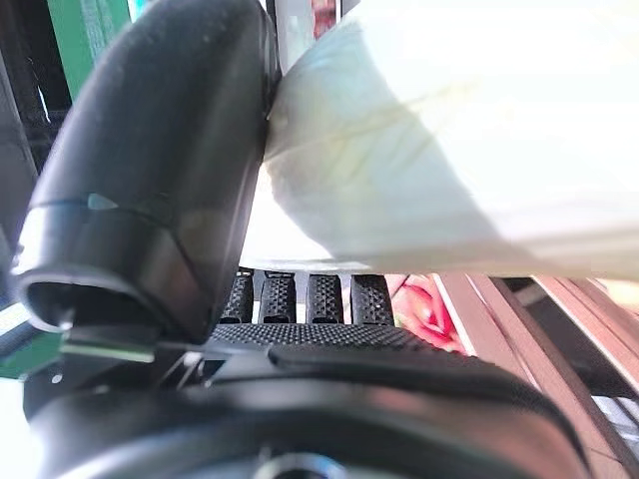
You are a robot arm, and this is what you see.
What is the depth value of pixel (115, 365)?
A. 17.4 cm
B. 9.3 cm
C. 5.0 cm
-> C. 5.0 cm
